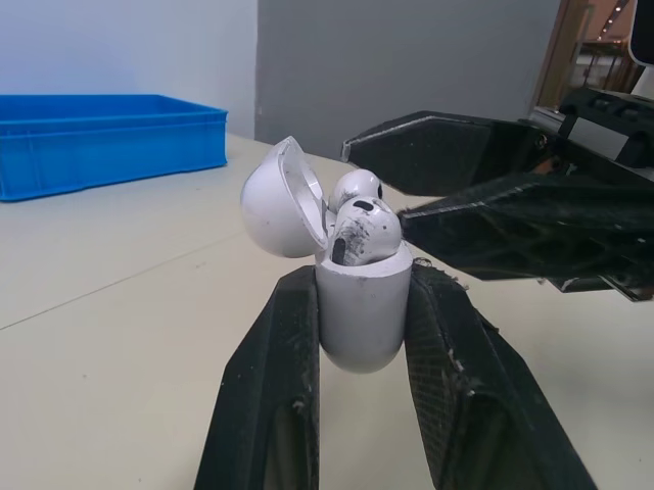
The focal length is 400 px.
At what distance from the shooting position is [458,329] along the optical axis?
6.7cm

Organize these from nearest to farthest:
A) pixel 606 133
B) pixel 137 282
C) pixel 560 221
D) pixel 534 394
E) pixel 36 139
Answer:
pixel 534 394, pixel 560 221, pixel 606 133, pixel 137 282, pixel 36 139

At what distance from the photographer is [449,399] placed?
0.063m

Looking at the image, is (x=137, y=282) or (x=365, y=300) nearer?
(x=365, y=300)

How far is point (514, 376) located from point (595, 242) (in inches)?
1.71

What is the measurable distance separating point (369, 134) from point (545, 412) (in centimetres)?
8.8

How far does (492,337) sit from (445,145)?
3.01 inches

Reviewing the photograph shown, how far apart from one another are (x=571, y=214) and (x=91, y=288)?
0.310m

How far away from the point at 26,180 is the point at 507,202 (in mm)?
509

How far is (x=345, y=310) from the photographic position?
0.259ft

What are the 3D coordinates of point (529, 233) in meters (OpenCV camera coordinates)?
(0.043, -0.003, 0.086)

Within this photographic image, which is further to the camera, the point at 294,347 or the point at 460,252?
the point at 460,252

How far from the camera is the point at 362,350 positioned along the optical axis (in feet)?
0.271

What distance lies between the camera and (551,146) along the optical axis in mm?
131

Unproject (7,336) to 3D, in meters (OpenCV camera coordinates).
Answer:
(-0.193, 0.053, 0.238)

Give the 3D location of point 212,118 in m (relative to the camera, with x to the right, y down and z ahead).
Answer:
(-0.172, -0.190, 0.590)

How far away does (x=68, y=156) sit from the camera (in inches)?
18.00

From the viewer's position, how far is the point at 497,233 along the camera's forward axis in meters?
0.087

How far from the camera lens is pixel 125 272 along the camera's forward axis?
320 millimetres

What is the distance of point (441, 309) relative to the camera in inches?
2.82

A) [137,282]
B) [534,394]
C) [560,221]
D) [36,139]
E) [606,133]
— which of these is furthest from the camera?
[36,139]

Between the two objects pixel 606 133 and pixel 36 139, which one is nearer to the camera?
pixel 606 133
